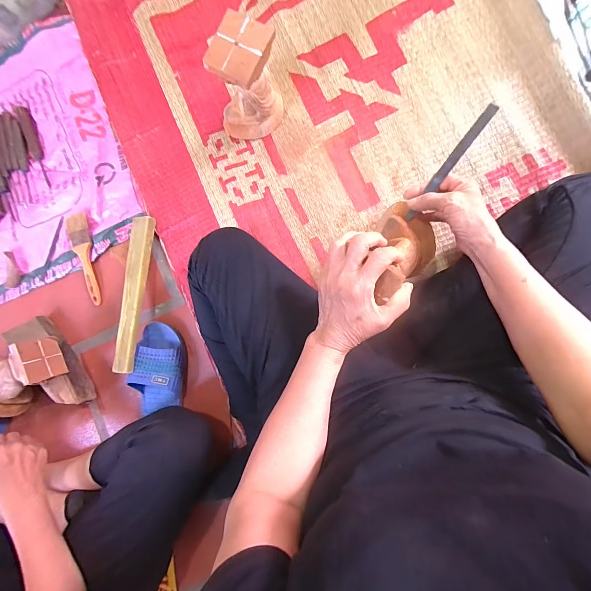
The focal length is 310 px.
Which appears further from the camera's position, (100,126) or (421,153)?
(100,126)

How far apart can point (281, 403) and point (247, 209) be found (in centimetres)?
35.3

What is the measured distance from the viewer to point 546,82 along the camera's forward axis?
48.2 cm

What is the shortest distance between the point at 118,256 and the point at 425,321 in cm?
57.2

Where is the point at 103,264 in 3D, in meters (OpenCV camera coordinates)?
(-0.375, -0.060, 0.614)

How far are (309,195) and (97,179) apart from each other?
408 mm

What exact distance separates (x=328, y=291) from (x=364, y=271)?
0.05 metres

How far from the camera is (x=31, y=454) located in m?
0.51

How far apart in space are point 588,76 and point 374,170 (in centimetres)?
33.5

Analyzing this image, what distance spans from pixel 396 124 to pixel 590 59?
28.8 cm

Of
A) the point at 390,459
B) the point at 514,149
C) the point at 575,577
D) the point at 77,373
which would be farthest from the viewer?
the point at 77,373

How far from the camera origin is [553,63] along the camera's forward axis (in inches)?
18.50

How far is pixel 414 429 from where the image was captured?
1.023 ft

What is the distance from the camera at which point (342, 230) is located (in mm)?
550

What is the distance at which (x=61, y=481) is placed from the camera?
53.5 centimetres

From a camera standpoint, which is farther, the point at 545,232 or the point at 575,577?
the point at 545,232

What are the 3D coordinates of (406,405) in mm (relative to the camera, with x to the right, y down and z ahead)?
(123, 122, 349)

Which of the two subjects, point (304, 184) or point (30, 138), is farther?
point (30, 138)

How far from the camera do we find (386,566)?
18.1 centimetres

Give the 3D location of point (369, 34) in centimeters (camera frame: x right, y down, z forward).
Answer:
(12.7, -44.6, 53.7)

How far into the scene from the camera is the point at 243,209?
1.869ft

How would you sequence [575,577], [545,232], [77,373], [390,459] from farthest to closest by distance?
[77,373], [545,232], [390,459], [575,577]

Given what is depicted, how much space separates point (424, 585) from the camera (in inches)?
6.74
